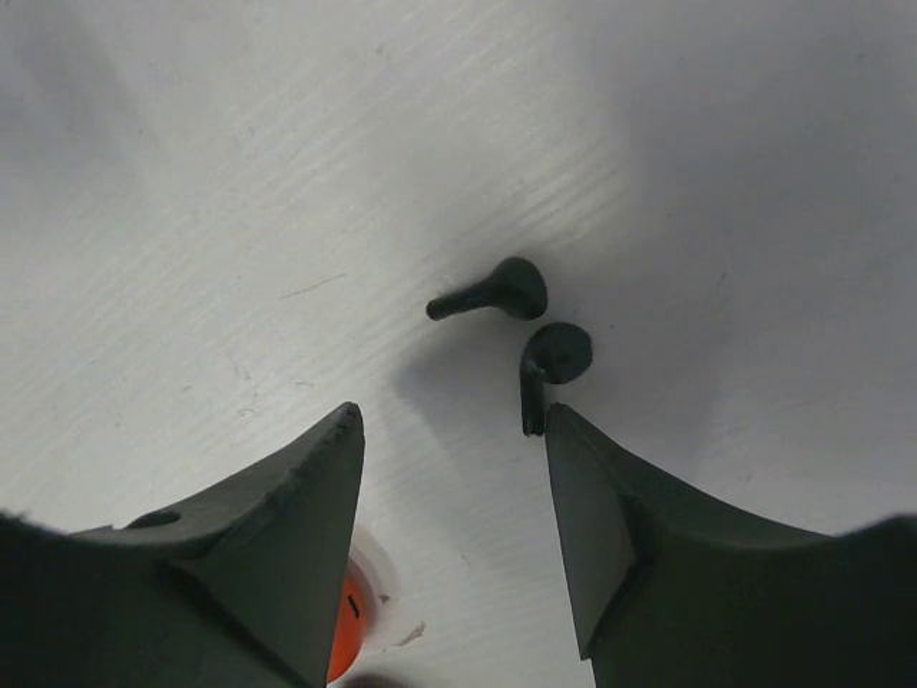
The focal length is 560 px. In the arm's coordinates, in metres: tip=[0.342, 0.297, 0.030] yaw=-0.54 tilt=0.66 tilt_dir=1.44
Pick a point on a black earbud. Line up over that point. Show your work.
Black earbud: pixel (559, 350)
Spot straight below the gripper: (466, 400)
Gap right in the picture ~ 0.026 m
Gap up in the picture ~ 0.018 m
Picture right, in the arm's axes = (cos(yaw), sin(yaw)) = (cos(-0.54), sin(-0.54)) = (0.858, -0.514)
Picture up, in the arm's axes = (-sin(yaw), cos(yaw)) = (0.514, 0.858)
Move = gap right * picture right + gap up * picture up = 0.026 * (0.858, -0.514) + 0.018 * (0.514, 0.858) = (0.032, 0.002) m
New position = tip + move = (0.342, 0.297) + (0.032, 0.002) = (0.374, 0.299) m
Distance to move = sqrt(0.032**2 + 0.002**2) = 0.032 m
Lined up before moving (within 0.02 m)? 0.032 >= 0.02, so no
